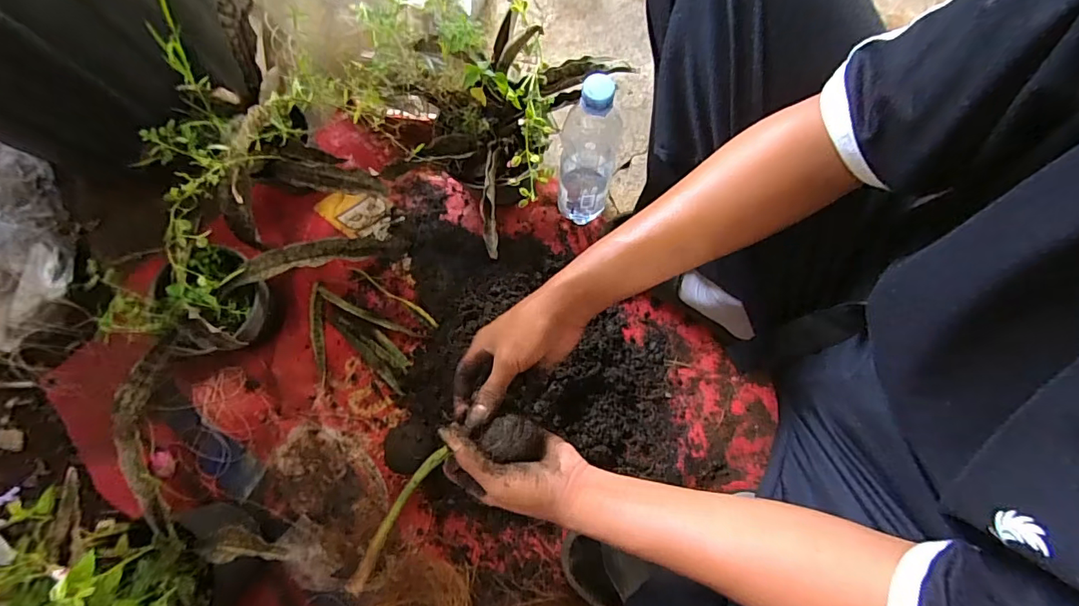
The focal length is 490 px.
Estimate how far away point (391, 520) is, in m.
0.378
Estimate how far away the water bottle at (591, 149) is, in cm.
58.1
